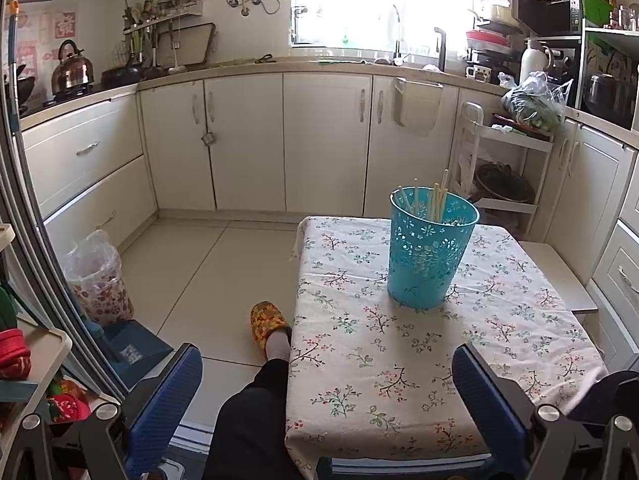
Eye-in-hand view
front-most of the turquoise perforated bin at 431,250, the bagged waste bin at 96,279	the turquoise perforated bin
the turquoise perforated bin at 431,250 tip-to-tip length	19.1 cm
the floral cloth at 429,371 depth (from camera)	37.2 cm
